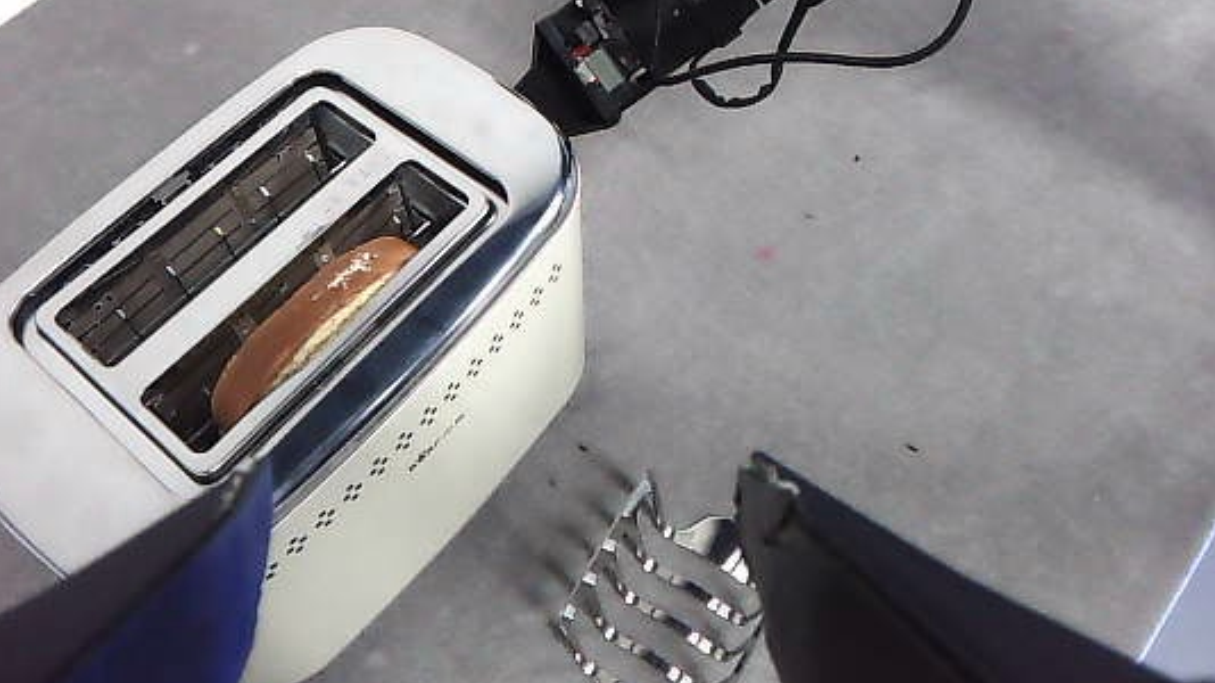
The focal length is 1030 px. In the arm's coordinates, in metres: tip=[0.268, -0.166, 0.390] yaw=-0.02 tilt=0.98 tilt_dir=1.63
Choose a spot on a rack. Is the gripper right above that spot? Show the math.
Rack: at (656, 631)
Going straight down, the gripper lands: below the image
Error right in the image ~ 0.026 m
Error up in the image ~ 0.093 m
Image right, in the arm's axes = (cos(yaw), sin(yaw)) = (cos(-0.02), sin(-0.02)) = (1.000, -0.020)
Image up, in the arm's axes = (-sin(yaw), cos(yaw)) = (0.020, 1.000)
Move = error right * image right + error up * image up = 0.026 * (1.000, -0.020) + 0.093 * (0.020, 1.000) = (0.028, 0.092) m
New position = tip + move = (0.268, -0.166) + (0.028, 0.092) = (0.296, -0.074) m
Length of the move = sqrt(0.028**2 + 0.092**2) = 0.096 m
Lined up (within 0.02 m)? 0.096 >= 0.02, so no
